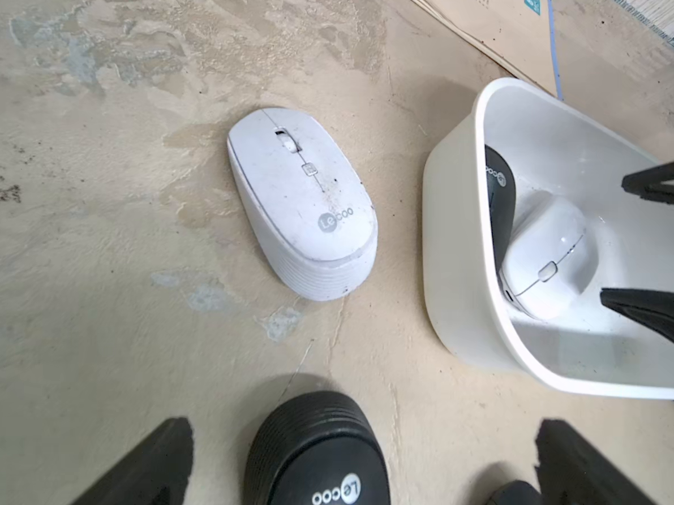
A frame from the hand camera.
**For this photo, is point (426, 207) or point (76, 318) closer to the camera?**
Point (76, 318).

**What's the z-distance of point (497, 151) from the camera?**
258 mm.

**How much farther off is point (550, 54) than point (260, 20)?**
139 mm.

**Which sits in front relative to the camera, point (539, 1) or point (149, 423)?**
Point (149, 423).

